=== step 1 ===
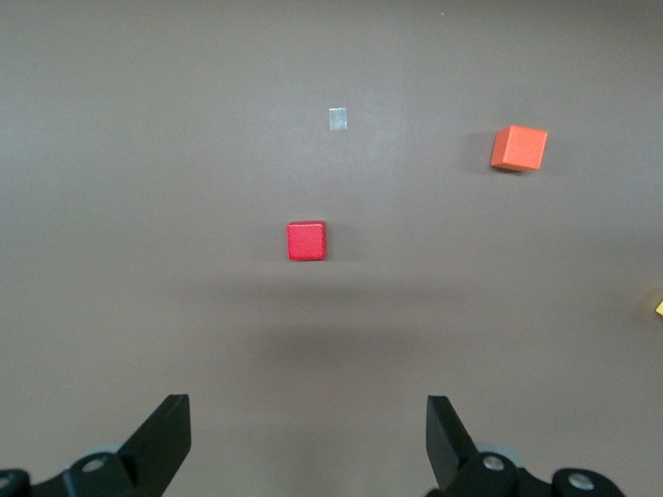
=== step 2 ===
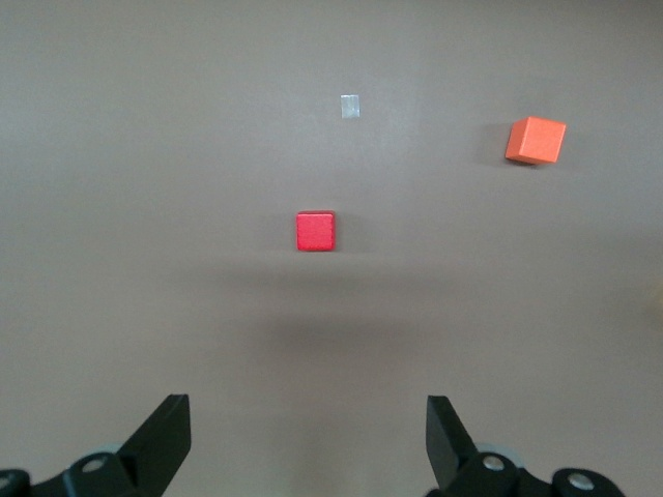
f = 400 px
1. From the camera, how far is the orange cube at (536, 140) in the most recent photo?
The orange cube at (536, 140) in the most recent photo sits about 50.4 centimetres away.
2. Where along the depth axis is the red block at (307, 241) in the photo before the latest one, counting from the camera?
Close to 53.7 centimetres.
